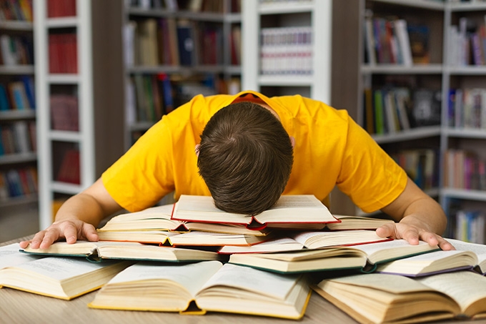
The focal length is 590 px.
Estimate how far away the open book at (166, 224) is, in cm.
104.0
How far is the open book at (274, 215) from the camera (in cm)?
100.8
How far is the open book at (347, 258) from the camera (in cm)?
88.2
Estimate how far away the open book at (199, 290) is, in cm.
82.5
